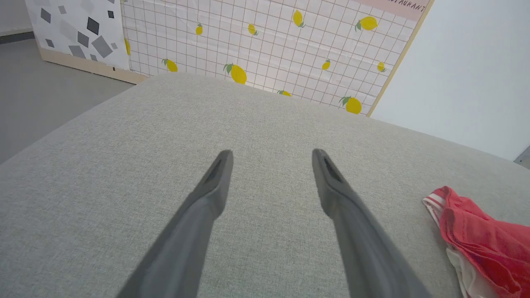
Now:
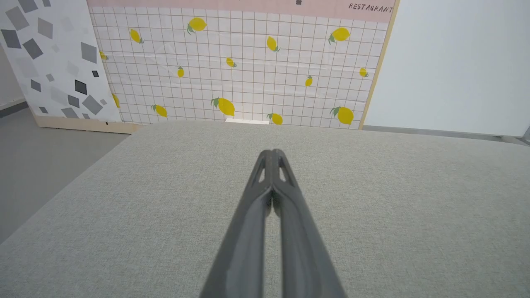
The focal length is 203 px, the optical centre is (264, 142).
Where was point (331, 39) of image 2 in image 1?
[358, 27]
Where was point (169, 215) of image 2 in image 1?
[194, 152]
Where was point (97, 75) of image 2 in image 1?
[112, 16]
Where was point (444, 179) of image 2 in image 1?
[446, 172]
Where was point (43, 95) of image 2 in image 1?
[52, 27]
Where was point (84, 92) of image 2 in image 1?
[96, 31]
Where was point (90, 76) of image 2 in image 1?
[104, 16]
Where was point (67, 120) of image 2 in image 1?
[73, 58]
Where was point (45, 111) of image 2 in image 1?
[52, 44]
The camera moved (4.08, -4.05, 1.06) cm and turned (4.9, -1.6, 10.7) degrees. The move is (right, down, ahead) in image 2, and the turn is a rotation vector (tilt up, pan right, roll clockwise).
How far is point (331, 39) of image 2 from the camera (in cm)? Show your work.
In image 1: (358, 27)
Lens distortion: small
With the camera's turn undone = (358, 27) rotated by (-4.9, 1.6, -10.7) degrees = (340, 33)
Shift in x = 340 - 331 = 9 px, too small to triangulate
Depth by eye ≈ 82.3 cm
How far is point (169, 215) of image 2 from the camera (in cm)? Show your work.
In image 1: (194, 152)
Lens distortion: small
With the camera's turn undone = (194, 152) rotated by (-4.9, 1.6, -10.7) degrees = (204, 182)
Shift in x = 204 - 169 = 35 px
Pixels from centre = 204 - 264 = -60 px
Depth = (focal length · move right - pixels from centre · move ahead) / shift = (203 · 4.08 - (-60) · 1.06) / 35 = (828.24 - (-63.6)) / 35 = 891.84 / 35 = 25.5 cm
